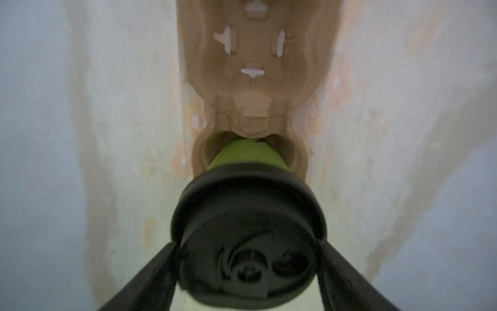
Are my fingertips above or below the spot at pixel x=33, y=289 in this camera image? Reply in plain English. In the camera image, the fingertips are above the spot at pixel x=33, y=289.
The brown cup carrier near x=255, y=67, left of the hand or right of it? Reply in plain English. In this image, the brown cup carrier near x=255, y=67 sits on the gripper's right.
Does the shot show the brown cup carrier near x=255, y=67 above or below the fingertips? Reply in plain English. The brown cup carrier near x=255, y=67 appears above the fingertips in the shot.
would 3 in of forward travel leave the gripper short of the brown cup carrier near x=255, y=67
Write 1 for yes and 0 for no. 1
